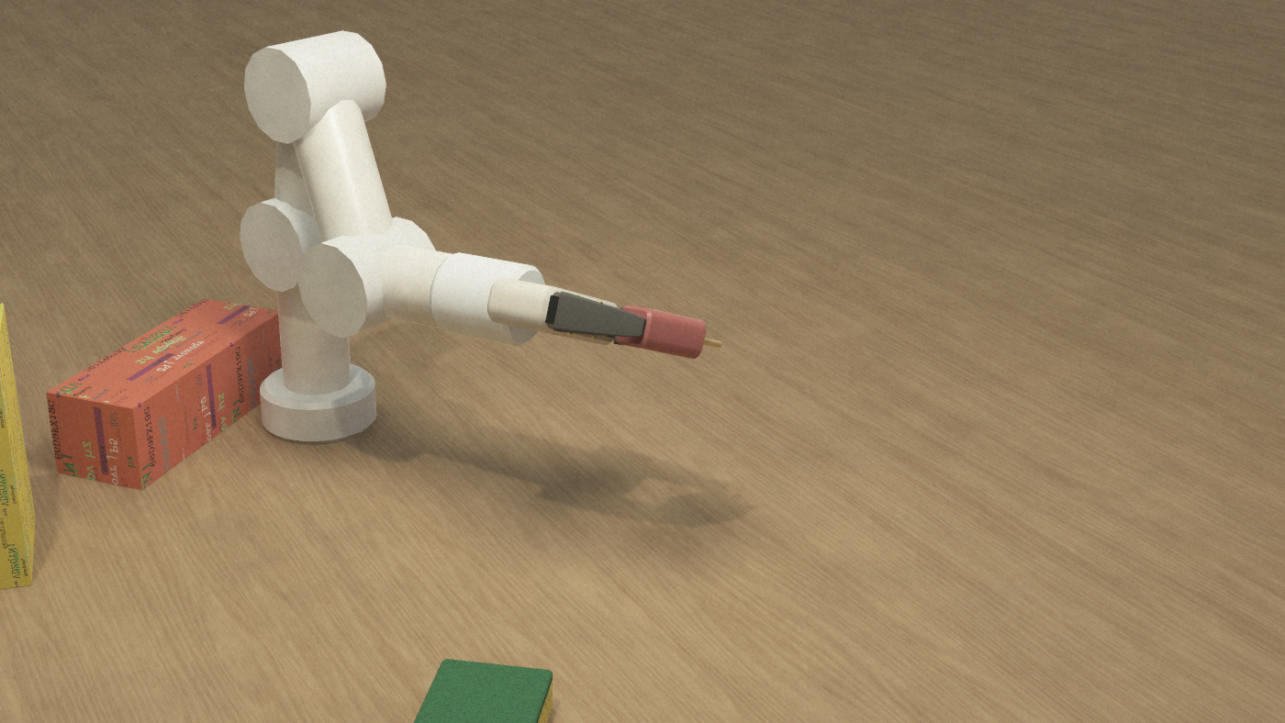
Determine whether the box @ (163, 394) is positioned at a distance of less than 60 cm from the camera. no
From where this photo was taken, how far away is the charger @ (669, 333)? approximately 99.8 cm
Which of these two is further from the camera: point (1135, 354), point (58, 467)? point (1135, 354)
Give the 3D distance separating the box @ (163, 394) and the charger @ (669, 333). approximately 40.4 cm
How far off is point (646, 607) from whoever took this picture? approximately 102.2 cm
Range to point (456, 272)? approximately 106.5 cm
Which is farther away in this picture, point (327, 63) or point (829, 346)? point (829, 346)
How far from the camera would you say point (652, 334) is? approximately 99.1 cm
